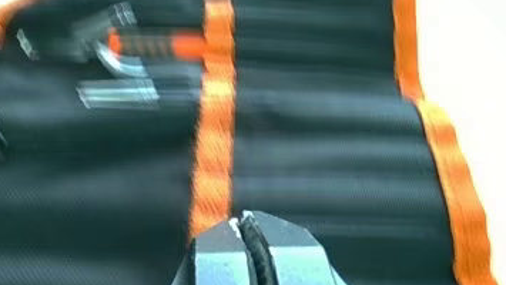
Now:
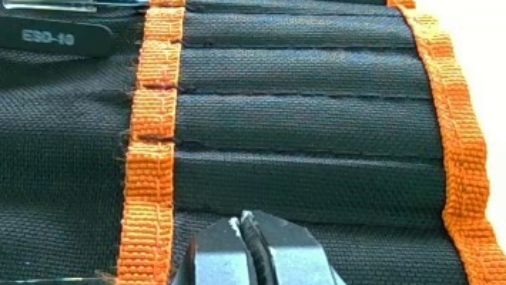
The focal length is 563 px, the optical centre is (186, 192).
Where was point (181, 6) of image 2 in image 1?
[229, 97]
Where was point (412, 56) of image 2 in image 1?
[421, 137]
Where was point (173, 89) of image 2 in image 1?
[225, 170]
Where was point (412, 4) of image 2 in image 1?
[422, 96]
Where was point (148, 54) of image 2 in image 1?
[204, 139]
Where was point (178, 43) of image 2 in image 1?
[228, 130]
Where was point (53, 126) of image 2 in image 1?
[131, 204]
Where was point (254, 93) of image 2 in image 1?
[292, 174]
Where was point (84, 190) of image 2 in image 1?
[159, 254]
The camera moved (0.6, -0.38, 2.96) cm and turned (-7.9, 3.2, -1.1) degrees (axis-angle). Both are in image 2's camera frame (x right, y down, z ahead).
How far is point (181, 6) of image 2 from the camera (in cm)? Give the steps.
Same point in image 1: (229, 97)
Lens distortion: small
Without the rotation = (229, 97) rotated by (7.9, -3.2, 1.1) degrees = (201, 16)
Disparity in x = 201 − 181 = 20 px
Pixels from centre = 201 − 186 = 15 px
Depth = (focal length × move right − pixels from centre × move ahead) / disparity = (563 × 0.6 − 15 × 2.96) / 20 = (337.8 − 44.4) / 20 = 293.4 / 20 = 14.7 cm
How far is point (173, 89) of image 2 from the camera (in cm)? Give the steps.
Same point in image 1: (225, 170)
Lens distortion: small
Without the rotation = (225, 170) rotated by (7.9, -3.2, 1.1) degrees = (195, 92)
Disparity in x = 195 − 173 = 22 px
Pixels from centre = 195 − 186 = 9 px
Depth = (focal length × move right − pixels from centre × move ahead) / disparity = (563 × 0.6 − 9 × 2.96) / 22 = (337.8 − 26.64) / 22 = 311.16 / 22 = 14.1 cm
